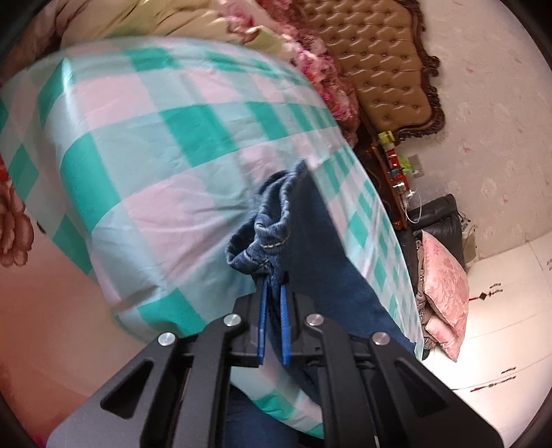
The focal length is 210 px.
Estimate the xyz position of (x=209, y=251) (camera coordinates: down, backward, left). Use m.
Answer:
(0.015, -0.132, 0.042)

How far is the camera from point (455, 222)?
1125 millimetres

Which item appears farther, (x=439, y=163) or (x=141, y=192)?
(x=439, y=163)

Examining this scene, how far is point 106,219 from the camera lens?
91 millimetres

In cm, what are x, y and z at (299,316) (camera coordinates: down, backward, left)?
(3.7, -8.3, -1.0)

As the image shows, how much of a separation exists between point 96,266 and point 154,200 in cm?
5.9

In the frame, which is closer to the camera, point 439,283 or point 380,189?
point 439,283

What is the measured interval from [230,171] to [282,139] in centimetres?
11.7

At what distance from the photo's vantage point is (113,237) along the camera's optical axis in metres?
0.093

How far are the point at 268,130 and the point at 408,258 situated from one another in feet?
3.476

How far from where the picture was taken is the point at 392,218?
3.887 ft

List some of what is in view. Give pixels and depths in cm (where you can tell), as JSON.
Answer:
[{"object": "jeans", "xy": [272, 234]}, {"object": "checked cloth", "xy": [155, 155], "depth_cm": 11.9}, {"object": "tufted brown headboard", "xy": [386, 69], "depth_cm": 96.7}]

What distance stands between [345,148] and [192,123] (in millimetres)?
466

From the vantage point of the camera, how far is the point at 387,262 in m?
0.472

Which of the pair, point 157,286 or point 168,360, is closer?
point 168,360

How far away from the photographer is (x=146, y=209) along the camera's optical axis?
0.107 metres

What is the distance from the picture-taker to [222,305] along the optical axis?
129 mm

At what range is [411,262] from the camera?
96.6cm
